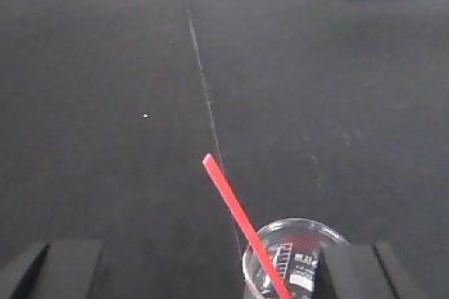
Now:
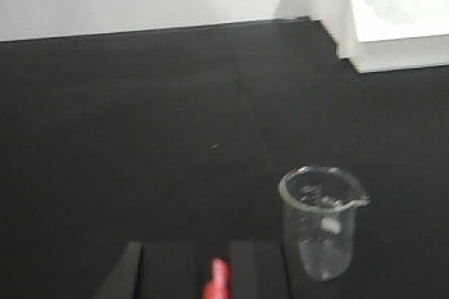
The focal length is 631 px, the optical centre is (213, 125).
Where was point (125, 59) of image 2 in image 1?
out of view
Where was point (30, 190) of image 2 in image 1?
out of view
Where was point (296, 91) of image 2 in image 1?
[264, 25]
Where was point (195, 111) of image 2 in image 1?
[125, 50]
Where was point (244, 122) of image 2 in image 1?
[189, 75]
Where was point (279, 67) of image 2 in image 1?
out of view
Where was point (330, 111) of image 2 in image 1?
[306, 62]
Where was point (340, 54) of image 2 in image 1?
out of view
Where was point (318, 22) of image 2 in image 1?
out of view
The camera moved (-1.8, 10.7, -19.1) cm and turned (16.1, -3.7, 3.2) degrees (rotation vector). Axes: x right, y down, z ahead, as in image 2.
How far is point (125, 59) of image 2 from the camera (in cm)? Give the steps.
Match in image 1: out of view, so can't triangulate
Estimated depth ~ 84.9 cm
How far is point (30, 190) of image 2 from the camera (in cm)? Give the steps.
Match in image 1: out of view, so can't triangulate
Estimated depth ~ 60.1 cm
